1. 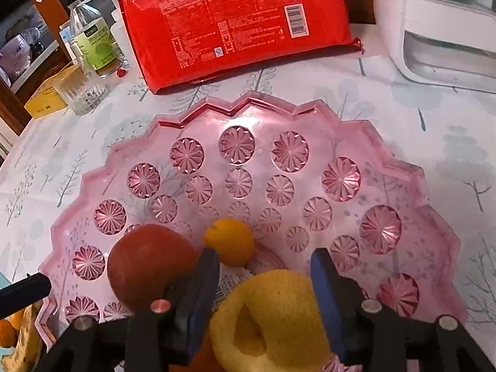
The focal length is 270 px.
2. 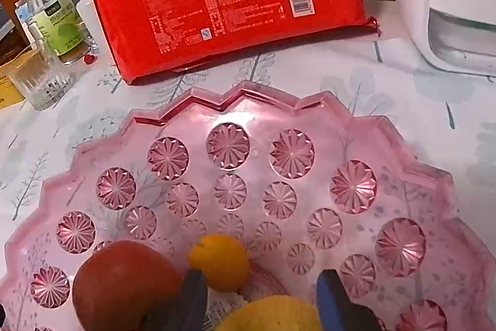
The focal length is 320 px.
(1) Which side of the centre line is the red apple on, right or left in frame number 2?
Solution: left
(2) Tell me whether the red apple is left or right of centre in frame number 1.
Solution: left
